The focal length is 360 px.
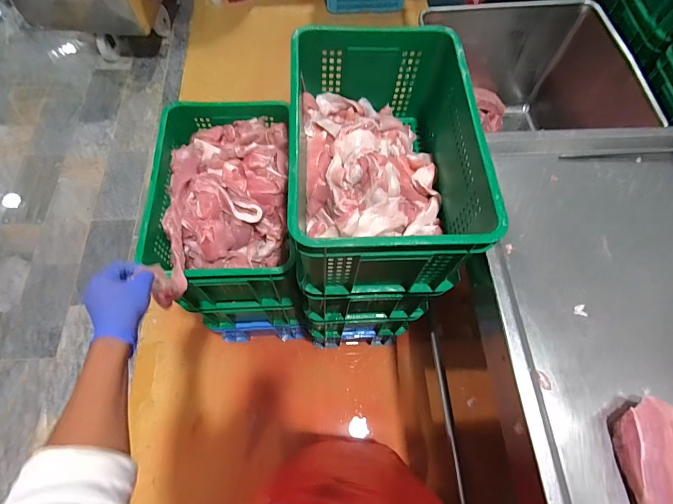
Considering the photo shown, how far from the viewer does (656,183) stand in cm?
80.4

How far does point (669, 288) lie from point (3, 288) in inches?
83.93

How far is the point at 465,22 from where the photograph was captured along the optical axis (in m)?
1.329

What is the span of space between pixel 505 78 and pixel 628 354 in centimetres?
142.4

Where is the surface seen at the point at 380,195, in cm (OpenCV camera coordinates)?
(9.2, -11.9, 75.1)

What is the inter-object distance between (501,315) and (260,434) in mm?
1018

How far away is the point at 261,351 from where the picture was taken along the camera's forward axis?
1.414 meters

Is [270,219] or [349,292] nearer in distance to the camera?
[349,292]

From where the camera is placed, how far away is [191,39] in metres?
2.036

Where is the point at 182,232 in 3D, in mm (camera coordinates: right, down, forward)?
(-358, -45, 828)

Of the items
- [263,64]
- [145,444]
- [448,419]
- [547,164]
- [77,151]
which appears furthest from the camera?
[263,64]

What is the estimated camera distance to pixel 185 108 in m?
0.961

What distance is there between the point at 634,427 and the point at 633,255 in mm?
345

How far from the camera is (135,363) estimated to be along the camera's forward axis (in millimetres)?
1375

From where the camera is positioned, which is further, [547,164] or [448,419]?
[448,419]

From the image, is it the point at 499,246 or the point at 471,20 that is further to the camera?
the point at 471,20

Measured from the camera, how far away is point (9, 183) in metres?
1.689

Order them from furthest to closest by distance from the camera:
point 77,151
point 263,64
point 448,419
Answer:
point 263,64, point 77,151, point 448,419

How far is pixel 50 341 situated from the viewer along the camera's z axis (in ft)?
4.572

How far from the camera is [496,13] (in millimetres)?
1303

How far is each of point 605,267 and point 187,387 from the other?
4.427 feet

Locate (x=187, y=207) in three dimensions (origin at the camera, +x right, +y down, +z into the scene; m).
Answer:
(-0.355, -0.105, 0.845)

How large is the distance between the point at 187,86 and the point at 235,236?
1.491m
